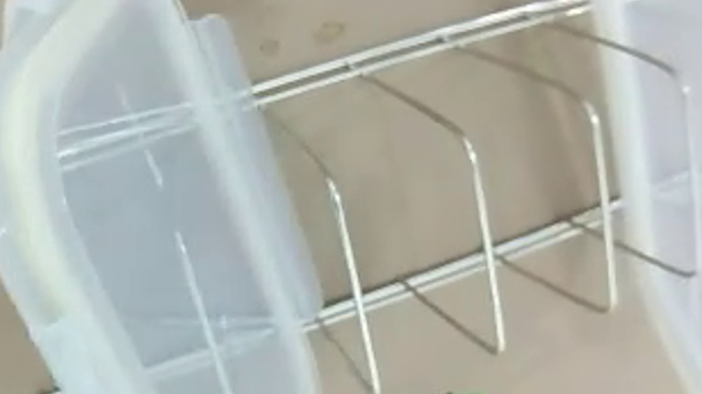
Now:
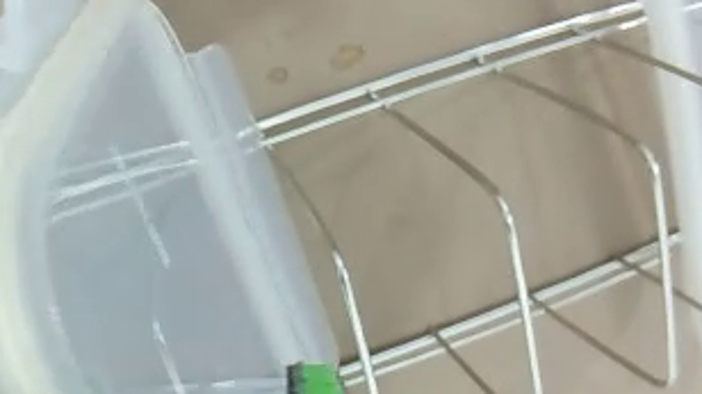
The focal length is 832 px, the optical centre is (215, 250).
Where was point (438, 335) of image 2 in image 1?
[407, 283]
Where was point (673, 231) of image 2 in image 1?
[614, 197]
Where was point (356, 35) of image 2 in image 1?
[338, 14]
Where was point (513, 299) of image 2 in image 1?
[475, 250]
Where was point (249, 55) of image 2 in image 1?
[244, 29]
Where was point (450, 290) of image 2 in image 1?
[415, 243]
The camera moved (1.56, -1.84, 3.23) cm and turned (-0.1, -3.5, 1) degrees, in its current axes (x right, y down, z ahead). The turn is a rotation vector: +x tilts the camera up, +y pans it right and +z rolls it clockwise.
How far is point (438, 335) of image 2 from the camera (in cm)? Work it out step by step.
In image 1: (407, 283)
Lens distortion: small
Without the rotation = (407, 283) rotated by (0.1, 3.5, -1) degrees = (462, 278)
Parallax in y = 278 - 335 = -57 px
Pixels from centre = 278 - 250 = 28 px
Depth = (focal length * move down - pixels from centre * move ahead) / parallax = (832 * (-1.84) - 28 * 3.23) / (-57) = (-1530.88 - 90.44) / (-57) = -1621.32 / (-57) = 28.4 cm
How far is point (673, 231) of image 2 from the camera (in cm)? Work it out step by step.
In image 1: (614, 197)
Lens distortion: too large to triangulate
Estimated depth ≈ 27.9 cm
